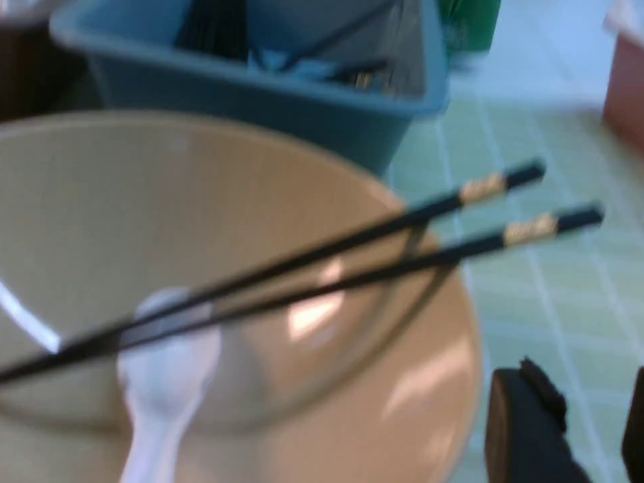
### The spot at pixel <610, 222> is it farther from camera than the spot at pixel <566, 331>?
Yes.

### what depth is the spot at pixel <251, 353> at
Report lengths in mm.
About 285mm.

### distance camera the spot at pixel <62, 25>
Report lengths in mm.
About 352mm.

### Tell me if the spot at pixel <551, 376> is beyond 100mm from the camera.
Yes.

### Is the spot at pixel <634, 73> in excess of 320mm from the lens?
Yes.

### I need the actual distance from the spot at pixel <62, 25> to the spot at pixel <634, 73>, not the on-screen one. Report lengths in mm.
About 475mm.

